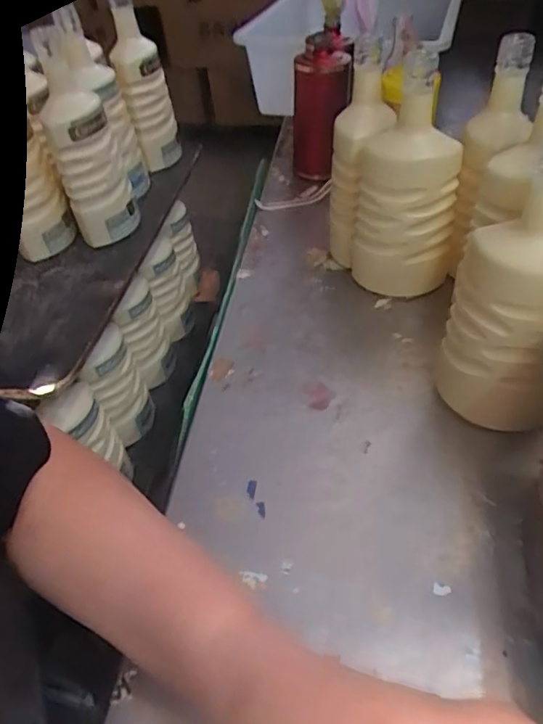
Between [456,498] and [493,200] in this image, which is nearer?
[456,498]

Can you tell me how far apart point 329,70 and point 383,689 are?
0.69 metres

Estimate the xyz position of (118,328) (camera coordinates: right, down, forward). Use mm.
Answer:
(-216, -48, 787)

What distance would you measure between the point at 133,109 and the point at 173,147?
0.09 m

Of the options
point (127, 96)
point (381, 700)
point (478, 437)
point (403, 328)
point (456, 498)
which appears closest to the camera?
point (381, 700)

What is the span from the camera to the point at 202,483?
483mm

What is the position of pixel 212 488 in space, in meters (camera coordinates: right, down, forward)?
(-0.051, 0.108, 0.477)

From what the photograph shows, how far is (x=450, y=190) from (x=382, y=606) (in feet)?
1.35

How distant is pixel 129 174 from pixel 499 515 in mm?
597

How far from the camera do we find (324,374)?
56.9cm

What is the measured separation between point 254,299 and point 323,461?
26.3 centimetres

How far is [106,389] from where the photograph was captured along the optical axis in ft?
2.49

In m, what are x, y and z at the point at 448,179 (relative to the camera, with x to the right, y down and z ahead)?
(0.181, -0.186, 0.567)

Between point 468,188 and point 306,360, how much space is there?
0.26m

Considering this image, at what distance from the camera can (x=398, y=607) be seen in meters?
0.41

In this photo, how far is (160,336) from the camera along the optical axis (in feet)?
2.91

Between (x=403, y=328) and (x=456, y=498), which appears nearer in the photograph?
(x=456, y=498)

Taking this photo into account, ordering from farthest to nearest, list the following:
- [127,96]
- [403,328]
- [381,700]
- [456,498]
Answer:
[127,96], [403,328], [456,498], [381,700]

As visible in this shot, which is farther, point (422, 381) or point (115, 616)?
point (422, 381)

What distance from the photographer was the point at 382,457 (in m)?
0.50

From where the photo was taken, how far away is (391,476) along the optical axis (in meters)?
0.49

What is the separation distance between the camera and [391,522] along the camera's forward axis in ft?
1.50

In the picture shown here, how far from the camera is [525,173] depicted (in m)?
0.51
